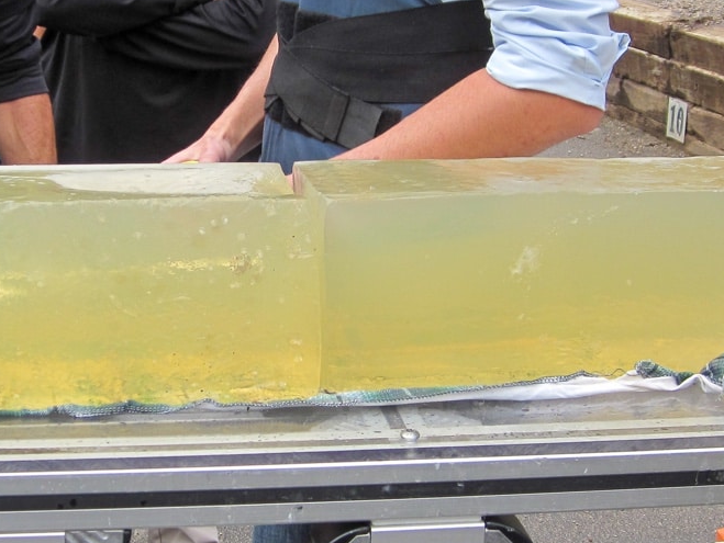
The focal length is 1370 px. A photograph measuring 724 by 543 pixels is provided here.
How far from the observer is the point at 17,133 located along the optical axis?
9.16 feet

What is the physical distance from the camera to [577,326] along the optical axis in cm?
151

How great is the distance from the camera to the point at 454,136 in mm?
1716

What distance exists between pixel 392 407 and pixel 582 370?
23 cm

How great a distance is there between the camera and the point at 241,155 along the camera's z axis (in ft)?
7.89

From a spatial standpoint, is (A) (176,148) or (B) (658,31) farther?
(B) (658,31)

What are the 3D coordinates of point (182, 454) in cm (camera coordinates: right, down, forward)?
(-17, 17, 128)

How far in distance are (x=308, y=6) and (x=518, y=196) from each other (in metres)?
0.63

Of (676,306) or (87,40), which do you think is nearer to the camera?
(676,306)

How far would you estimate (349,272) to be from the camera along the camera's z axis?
4.73 feet

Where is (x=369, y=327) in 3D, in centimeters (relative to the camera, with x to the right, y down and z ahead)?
(1, 6, 146)

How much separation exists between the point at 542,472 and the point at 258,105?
3.68 feet

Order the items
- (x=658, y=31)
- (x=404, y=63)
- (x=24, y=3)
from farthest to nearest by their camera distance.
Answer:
1. (x=658, y=31)
2. (x=24, y=3)
3. (x=404, y=63)

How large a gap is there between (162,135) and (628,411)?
207cm

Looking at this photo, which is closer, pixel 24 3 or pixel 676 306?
pixel 676 306

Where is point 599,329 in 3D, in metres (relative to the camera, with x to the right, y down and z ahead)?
(0.26, 0.06, 1.51)

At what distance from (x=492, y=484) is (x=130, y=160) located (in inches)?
83.7

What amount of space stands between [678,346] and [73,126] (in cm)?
214

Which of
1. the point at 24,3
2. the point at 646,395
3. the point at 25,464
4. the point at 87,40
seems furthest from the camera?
the point at 87,40

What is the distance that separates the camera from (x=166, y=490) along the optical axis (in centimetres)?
126

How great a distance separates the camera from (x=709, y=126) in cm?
702

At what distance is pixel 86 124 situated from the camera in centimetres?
331

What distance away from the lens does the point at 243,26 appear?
321 cm
